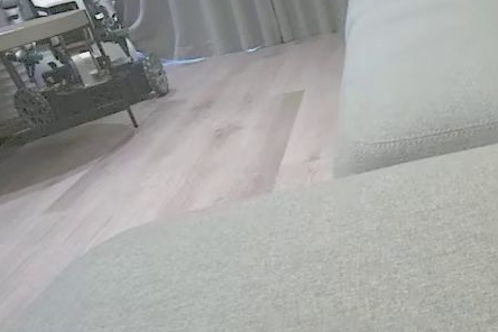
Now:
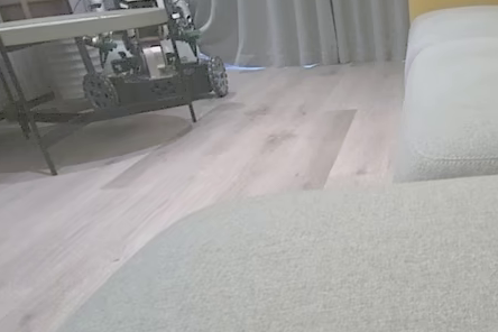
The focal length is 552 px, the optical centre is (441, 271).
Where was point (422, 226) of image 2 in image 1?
[339, 241]
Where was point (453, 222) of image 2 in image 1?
[377, 231]
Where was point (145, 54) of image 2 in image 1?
[74, 61]
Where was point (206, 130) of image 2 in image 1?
[149, 134]
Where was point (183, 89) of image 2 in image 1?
[120, 93]
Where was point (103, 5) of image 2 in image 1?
[21, 15]
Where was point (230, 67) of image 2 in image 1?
[168, 63]
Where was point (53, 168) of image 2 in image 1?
out of view
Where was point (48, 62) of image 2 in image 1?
out of view
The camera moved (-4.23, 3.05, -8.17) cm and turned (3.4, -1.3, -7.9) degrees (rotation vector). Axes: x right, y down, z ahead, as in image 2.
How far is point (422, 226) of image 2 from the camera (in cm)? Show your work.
Match in image 1: (339, 241)
Lens distortion: small
Without the rotation = (339, 241) rotated by (-3.4, 1.3, 7.9) degrees = (355, 261)
Shift in x = 355 - 422 = -67 px
Pixels from centre = 355 - 441 = -86 px
Depth = (focal length · move right - pixels from centre · move ahead) / shift = (552 · (-4.23) - (-86) · (-8.17)) / (-67) = (-2334.96 - 702.62) / (-67) = -3037.58 / (-67) = 45.3 cm
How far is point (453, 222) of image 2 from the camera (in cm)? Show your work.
Match in image 1: (377, 231)
Lens distortion: small
Without the rotation = (377, 231) rotated by (-3.4, 1.3, 7.9) degrees = (394, 256)
Shift in x = 394 - 453 = -59 px
Pixels from centre = 394 - 441 = -47 px
Depth = (focal length · move right - pixels from centre · move ahead) / shift = (552 · (-4.23) - (-47) · (-8.17)) / (-59) = (-2334.96 - 383.99) / (-59) = -2718.95 / (-59) = 46.1 cm
